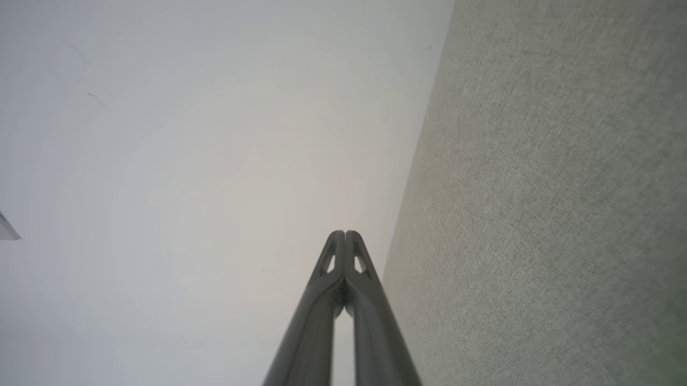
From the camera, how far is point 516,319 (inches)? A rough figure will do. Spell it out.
Six inches

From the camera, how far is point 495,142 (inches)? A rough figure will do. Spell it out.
Seven inches

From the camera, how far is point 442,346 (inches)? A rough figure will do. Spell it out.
Ten inches

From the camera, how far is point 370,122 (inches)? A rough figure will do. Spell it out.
Twenty-one inches

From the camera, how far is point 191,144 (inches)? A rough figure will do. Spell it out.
Twenty-one inches

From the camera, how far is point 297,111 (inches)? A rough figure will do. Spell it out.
Twenty inches

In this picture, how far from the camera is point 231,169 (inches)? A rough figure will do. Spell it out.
Twenty-two inches

